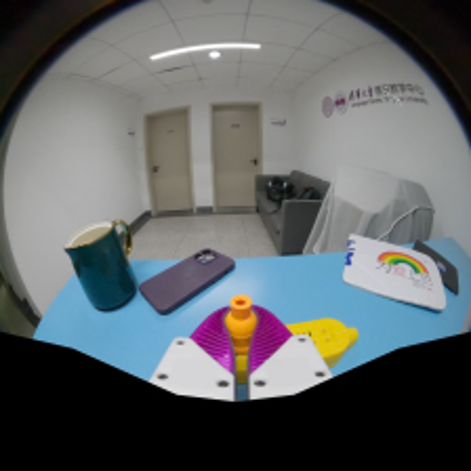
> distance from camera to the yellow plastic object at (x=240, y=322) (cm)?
around 12.5 cm
